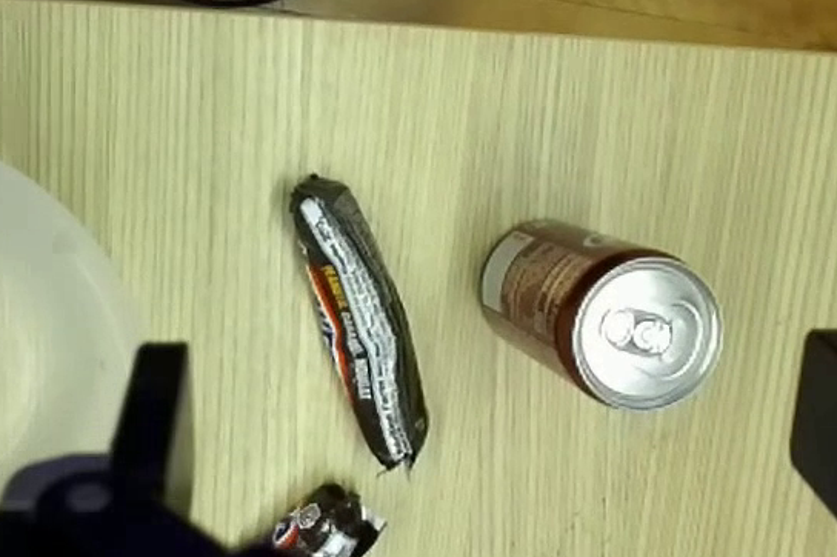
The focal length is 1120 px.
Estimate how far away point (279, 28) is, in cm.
45.3
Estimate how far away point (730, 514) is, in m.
0.512
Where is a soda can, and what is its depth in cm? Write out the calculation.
Pixel: (591, 299)
Opposite edges: (561, 371), (643, 246)
Apparent size = √((643 − 561)² + (371 − 246)²) = 149 px
Actual size ≈ 5.1 cm
Depth = focal length × actual size ÷ apparent size = 1120 × 5.1 ÷ 149 = 38.3 cm
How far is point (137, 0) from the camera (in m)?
1.145
